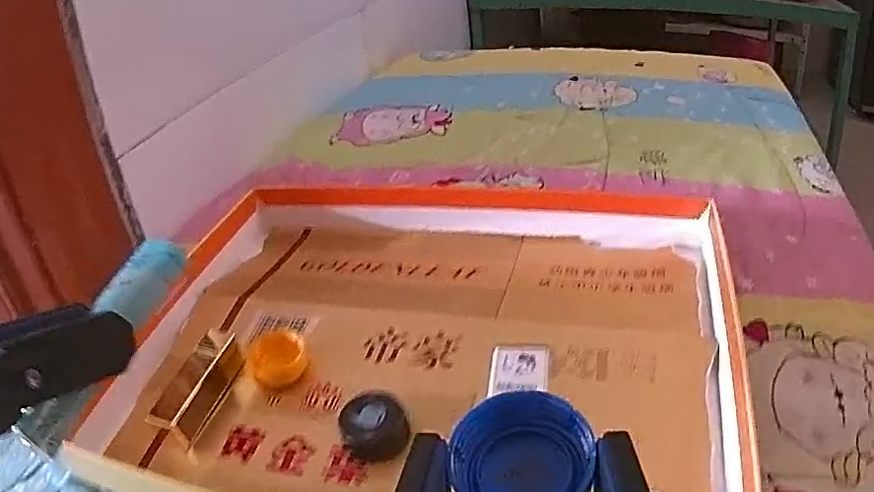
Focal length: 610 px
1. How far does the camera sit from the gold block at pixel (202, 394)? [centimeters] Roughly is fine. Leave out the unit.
26
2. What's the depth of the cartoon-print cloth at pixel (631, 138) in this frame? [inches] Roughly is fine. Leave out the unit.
20
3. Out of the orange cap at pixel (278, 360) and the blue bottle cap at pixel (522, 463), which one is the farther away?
orange cap
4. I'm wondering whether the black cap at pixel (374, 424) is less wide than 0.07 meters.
yes
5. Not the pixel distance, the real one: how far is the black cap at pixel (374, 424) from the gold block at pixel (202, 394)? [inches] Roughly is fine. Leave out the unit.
4
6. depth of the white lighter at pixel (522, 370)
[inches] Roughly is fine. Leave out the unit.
10
